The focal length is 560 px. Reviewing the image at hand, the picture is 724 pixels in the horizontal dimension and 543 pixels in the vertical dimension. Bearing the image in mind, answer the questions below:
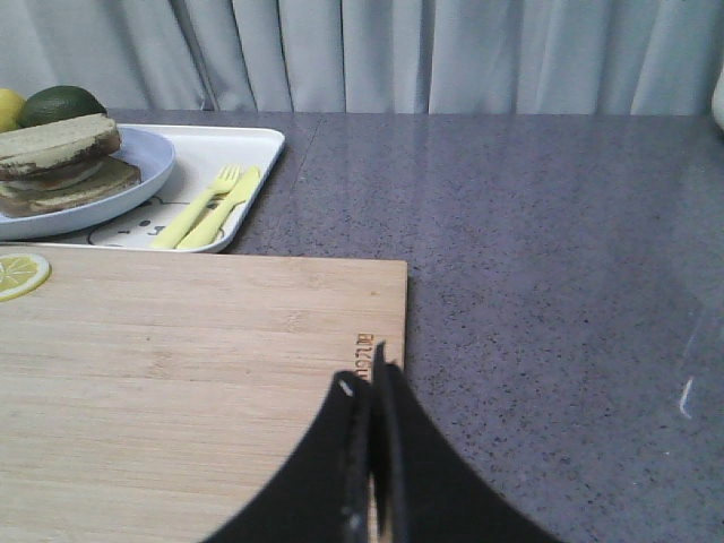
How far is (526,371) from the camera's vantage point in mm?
340

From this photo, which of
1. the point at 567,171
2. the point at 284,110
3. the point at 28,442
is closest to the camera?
the point at 28,442

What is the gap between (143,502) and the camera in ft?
0.838

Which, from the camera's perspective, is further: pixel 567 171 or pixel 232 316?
pixel 567 171

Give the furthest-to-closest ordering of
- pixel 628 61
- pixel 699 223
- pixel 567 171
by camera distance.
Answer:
pixel 628 61
pixel 567 171
pixel 699 223

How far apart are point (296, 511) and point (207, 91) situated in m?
0.750

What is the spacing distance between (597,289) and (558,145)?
27.3 centimetres

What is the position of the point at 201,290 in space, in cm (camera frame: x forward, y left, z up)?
(38.7, 10.8, -2.2)

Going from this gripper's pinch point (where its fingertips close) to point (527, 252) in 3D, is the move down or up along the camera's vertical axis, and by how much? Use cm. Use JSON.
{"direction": "up", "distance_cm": 3.6}

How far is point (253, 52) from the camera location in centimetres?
71.0

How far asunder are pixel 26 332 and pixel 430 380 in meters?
0.255

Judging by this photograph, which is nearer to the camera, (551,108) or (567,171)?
(567,171)

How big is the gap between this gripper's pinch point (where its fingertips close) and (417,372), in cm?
22.9

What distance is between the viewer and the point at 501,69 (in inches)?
26.96

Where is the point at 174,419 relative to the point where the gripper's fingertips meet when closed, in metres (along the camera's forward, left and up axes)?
(0.178, 0.099, -0.052)

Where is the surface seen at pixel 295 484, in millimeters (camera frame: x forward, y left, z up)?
(74, 8, -30)

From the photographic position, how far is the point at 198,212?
49.3cm

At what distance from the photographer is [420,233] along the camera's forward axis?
1.562 feet

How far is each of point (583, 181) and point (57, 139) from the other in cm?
48.1

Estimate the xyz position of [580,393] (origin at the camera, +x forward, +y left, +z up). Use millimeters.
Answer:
(325, -129, -78)

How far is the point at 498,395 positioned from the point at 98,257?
0.305 m

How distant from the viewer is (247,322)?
0.357 metres

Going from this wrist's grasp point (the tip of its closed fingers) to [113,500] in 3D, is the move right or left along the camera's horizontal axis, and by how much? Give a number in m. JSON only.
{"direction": "left", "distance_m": 0.115}

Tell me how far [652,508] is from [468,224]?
0.270m

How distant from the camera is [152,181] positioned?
50.5 centimetres

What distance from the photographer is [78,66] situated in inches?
29.30

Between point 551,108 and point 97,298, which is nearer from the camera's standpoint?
point 97,298
